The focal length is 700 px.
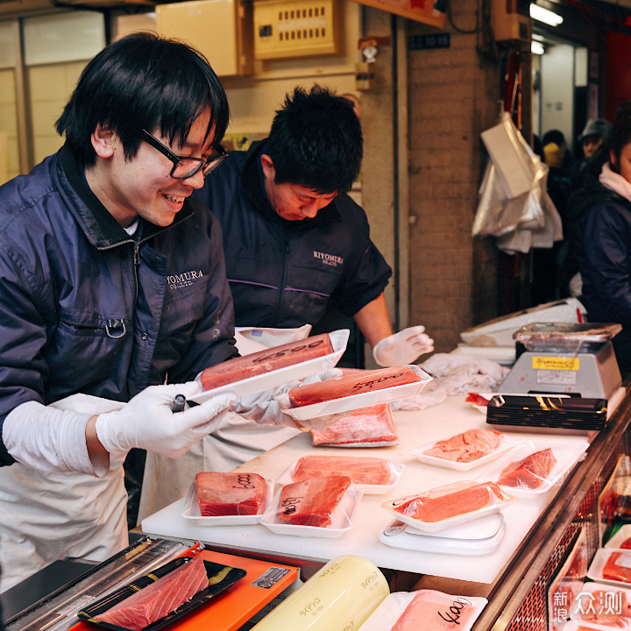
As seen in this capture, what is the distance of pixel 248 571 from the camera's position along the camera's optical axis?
140 cm

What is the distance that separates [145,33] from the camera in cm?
175

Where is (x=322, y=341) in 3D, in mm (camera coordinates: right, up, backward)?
(14, -56, -1508)

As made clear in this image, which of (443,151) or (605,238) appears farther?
(443,151)

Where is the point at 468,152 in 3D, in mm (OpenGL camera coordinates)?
(1108, 1177, -5078)

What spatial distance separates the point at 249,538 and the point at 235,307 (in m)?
1.29

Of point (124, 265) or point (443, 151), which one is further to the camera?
point (443, 151)

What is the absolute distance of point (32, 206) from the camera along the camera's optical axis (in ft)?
5.45

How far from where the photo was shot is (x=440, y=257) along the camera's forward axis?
5.24 metres

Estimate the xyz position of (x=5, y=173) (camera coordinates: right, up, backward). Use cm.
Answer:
(-240, 110, -544)

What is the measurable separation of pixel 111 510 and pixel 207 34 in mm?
3966

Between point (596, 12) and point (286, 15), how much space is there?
15.7ft

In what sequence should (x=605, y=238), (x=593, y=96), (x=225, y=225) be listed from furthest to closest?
(x=593, y=96)
(x=605, y=238)
(x=225, y=225)

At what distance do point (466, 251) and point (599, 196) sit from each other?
1.69 metres

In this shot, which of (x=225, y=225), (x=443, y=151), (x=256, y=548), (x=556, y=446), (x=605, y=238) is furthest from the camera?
(x=443, y=151)

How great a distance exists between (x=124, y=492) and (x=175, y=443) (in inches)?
32.6

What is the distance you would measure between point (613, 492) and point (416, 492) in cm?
94

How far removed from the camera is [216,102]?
1.72m

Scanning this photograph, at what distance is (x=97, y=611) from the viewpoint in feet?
3.96

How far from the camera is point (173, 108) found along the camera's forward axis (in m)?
1.62

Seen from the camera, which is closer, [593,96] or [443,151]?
[443,151]

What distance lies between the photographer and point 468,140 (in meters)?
5.06

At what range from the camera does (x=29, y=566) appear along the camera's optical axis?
1894mm
